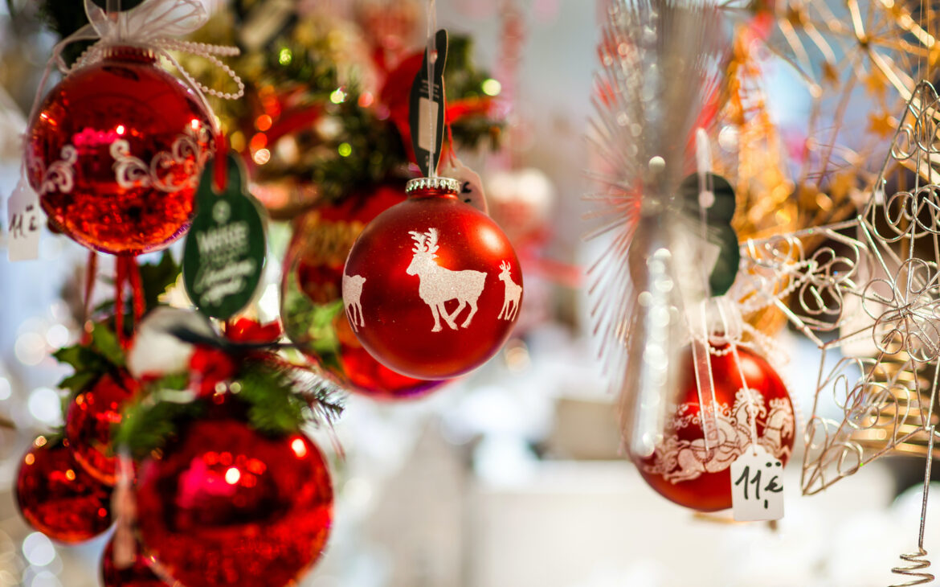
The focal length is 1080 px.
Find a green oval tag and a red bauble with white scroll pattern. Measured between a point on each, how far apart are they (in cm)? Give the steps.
Green oval tag: pixel (224, 244), depth: about 45.6 cm
Red bauble with white scroll pattern: pixel (120, 154), depth: about 44.3 cm
Offset in the image plane: about 5.4 cm
Depth offset = 45.6 - 44.3 = 1.3 cm
Straight-line distance = sqrt(offset in the image plane^2 + depth offset^2) = sqrt(5.4^2 + 1.3^2) = 5.6 cm
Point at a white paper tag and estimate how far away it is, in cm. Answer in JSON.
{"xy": [23, 223], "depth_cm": 49.6}
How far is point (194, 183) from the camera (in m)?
0.462
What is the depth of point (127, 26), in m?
0.481
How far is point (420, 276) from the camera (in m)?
0.417
